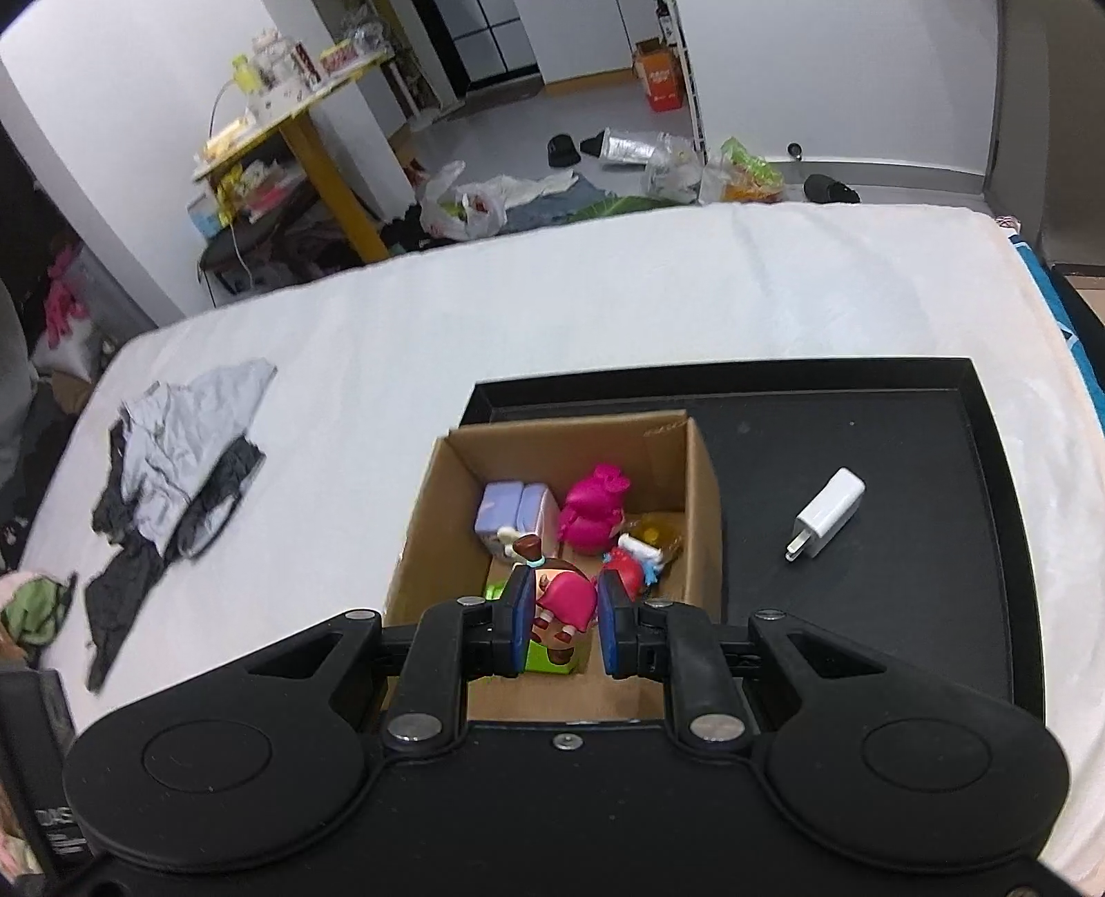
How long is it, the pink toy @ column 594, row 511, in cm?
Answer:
5.7 cm
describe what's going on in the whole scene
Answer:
a black two-fingered gripper is over an open cardboard box with small colorful toys inside, and a white-covered surface spreads out around it. some grey and black clothing lies crumpled off to the left. in the background there's a cluttered table with yellow legs, plus bags and other stuff scattered on the floor.
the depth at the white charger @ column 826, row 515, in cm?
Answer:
27.0 cm
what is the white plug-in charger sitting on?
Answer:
it's on the black tray, to the right of the cardboard box.
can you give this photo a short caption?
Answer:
a black gripper reaches over a cardboard box of small colorful toys in a cluttered room.
